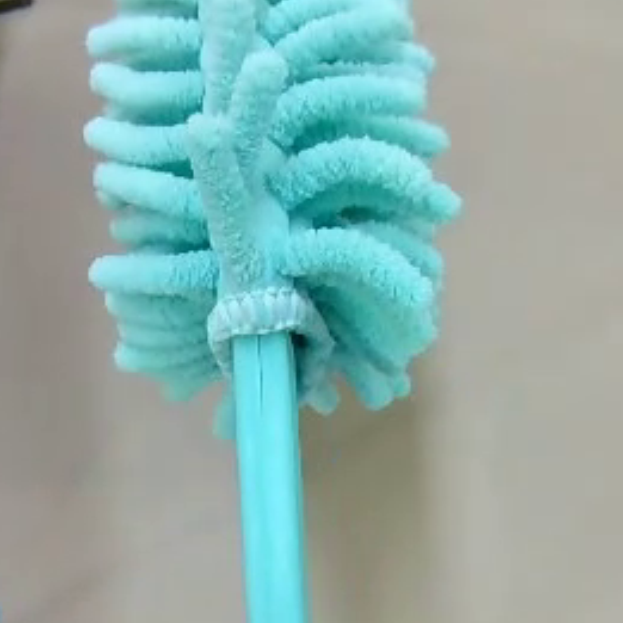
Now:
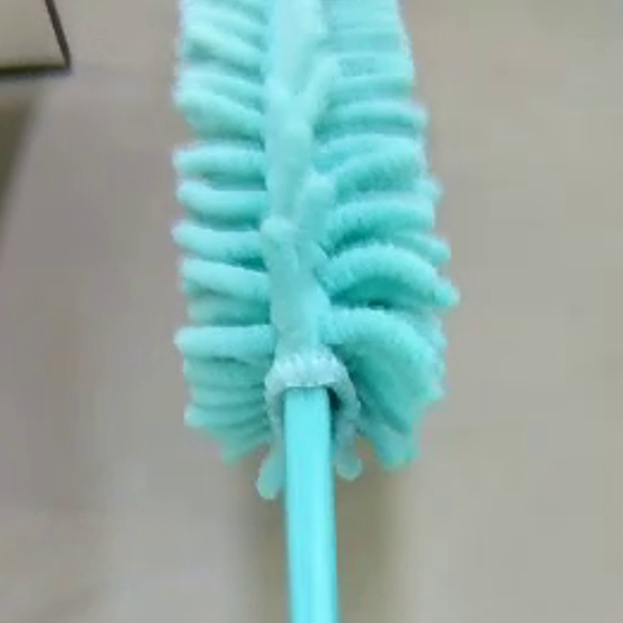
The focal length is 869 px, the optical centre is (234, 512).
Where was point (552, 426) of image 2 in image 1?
[597, 334]
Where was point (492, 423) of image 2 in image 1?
[531, 337]
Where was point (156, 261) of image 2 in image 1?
hidden
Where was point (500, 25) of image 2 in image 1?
out of view
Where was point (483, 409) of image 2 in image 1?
[519, 322]
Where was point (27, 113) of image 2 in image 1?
out of view
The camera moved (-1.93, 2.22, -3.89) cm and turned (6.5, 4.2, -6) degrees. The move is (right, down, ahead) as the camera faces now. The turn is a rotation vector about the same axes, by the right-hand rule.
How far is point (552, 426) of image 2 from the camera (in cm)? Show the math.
In image 1: (597, 334)
Lens distortion: too large to triangulate
Depth ≈ 42.3 cm
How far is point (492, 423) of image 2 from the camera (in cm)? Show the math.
In image 1: (531, 337)
Lens distortion: too large to triangulate
Depth ≈ 42.5 cm
